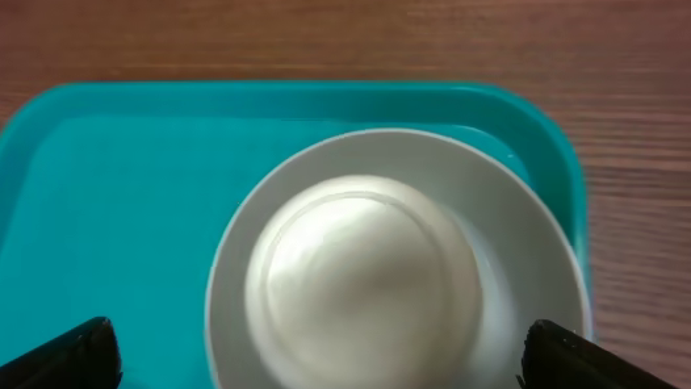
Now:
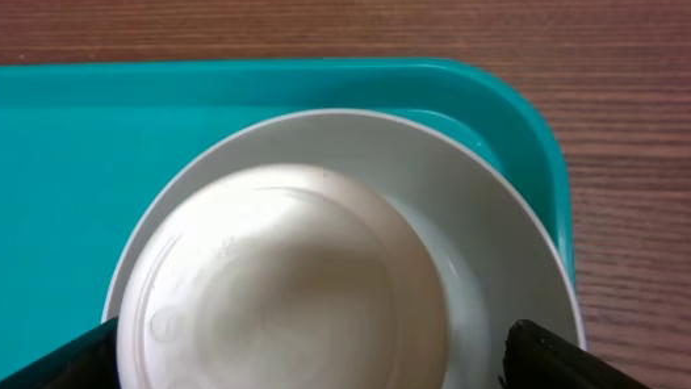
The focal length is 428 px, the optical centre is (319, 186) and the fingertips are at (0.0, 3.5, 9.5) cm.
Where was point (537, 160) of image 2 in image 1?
[560, 173]
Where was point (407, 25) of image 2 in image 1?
[448, 51]
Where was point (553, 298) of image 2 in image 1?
[567, 294]
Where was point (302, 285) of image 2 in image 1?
[378, 274]
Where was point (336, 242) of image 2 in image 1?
[405, 241]
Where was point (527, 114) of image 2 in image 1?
[552, 132]
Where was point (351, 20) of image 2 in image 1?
[399, 45]
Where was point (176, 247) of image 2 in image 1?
[284, 239]
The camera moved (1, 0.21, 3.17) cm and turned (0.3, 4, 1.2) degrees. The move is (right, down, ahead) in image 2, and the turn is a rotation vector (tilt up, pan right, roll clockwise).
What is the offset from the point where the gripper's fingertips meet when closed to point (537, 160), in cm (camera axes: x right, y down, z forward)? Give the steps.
Match in image 1: (560, 173)
Lens distortion: small
Corrected for the turn = (560, 173) rotated by (-0.3, -4, -1.2) degrees = (522, 171)
Parallax in x = 522 − 537 = -15 px
Pixels from centre = 522 − 319 = 203 px
Depth = (focal length × move right − pixels from centre × move ahead) ÷ parallax = (428 × 1 − 203 × 3.17) ÷ (-15) = (428 − 643.51) ÷ (-15) = -215.51 ÷ (-15) = 14.4 cm
Right of the camera = (x − centre x) × depth ÷ focal length = (537 − 319) × 14.4 ÷ 428 = 7.3 cm
Down from the camera = (y − centre y) × depth ÷ focal length = (160 − 186) × 14.4 ÷ 428 = -0.9 cm
From the fingertips = (right, down, depth) − fingertips = (7.3, -0.9, 14.4) − (0.0, 3.5, 9.5) = (7.3, -4.4, 4.9) cm
Between the fingers? no
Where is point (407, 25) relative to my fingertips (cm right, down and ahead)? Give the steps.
Match in image 1: (448, 51)
Lens distortion: small
Corrected for the turn = (448, 51) rotated by (-0.3, -4, -1.2) degrees = (413, 54)
Parallax in y = 54 − 25 = 29 px
Pixels from centre = 54 − 186 = -132 px
Depth = (focal length × move down − pixels from centre × move ahead) ÷ parallax = (428 × 0.21 − (-132) × 3.17) ÷ 29 = (89.88 − (-418.44)) ÷ 29 = 508.32 ÷ 29 = 17.5 cm
Right of the camera = (x − centre x) × depth ÷ focal length = (407 − 319) × 17.5 ÷ 428 = 3.6 cm
Down from the camera = (y − centre y) × depth ÷ focal length = (25 − 186) × 17.5 ÷ 428 = -6.6 cm
From the fingertips = (right, down, depth) − fingertips = (3.6, -6.6, 17.5) − (0.0, 3.5, 9.5) = (3.6, -10.1, 8.0) cm
Between the fingers? no
